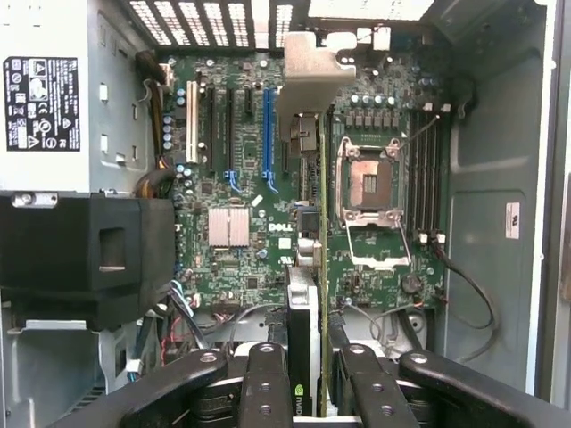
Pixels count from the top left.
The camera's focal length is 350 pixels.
How much distance separates the camera from the spot at x=553, y=125, in inches?
Answer:
Approx. 9.9 in.
How far does the spot at x=172, y=297 lie from the point of view of this shot, in inches?
Answer:
Approx. 11.7 in.
how far away is the spot at x=486, y=346 from the camera in this shot
[inches]
Answer:
Approx. 12.5 in.
the spot at x=32, y=221 further than 7 in from cam
Return a boolean.
Answer:
True
Compare the spot at x=363, y=333 with the spot at x=506, y=368: which one is closer to the camera?
Answer:
The spot at x=506, y=368.
